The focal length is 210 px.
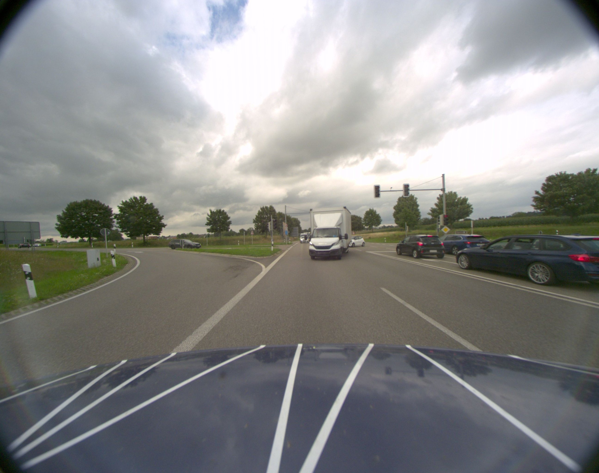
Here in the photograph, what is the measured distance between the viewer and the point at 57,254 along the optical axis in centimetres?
2387

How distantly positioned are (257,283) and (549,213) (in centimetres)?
6435

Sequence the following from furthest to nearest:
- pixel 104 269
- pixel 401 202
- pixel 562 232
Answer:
pixel 401 202, pixel 562 232, pixel 104 269

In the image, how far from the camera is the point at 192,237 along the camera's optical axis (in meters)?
50.1

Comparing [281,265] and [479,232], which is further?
[479,232]

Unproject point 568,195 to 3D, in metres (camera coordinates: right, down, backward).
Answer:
(48.33, -7.82, -37.90)

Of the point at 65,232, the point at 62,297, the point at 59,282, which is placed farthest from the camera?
the point at 65,232

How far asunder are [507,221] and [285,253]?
62.4 meters

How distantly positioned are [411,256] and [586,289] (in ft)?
30.2

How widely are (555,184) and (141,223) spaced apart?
8144cm

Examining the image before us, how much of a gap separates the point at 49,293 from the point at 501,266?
15.1 m

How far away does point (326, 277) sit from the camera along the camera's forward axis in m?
8.38

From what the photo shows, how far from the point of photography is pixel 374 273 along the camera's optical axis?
902cm

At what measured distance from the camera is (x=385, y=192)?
21701mm

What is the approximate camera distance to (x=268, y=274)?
953 centimetres

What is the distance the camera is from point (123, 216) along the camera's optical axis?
1665 inches

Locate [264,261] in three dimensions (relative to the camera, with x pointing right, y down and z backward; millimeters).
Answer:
(-2487, 1519, -14399)

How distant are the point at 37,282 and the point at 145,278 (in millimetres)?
5952

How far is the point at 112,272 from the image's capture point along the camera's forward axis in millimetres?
10905

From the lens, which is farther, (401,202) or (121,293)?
(401,202)

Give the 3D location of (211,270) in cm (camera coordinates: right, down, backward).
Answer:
(-467, 164, -1106)

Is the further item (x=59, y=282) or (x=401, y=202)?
(x=401, y=202)

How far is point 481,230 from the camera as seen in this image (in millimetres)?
40653
